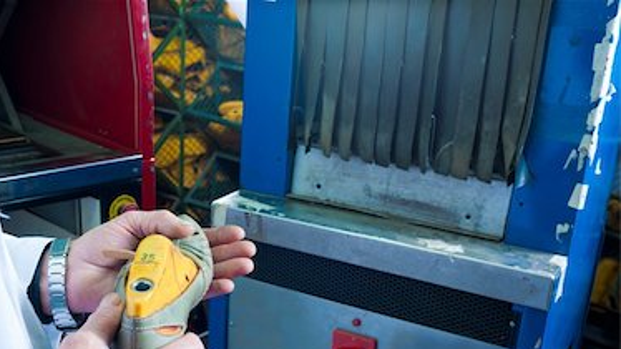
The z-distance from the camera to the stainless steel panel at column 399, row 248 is 1.40m.
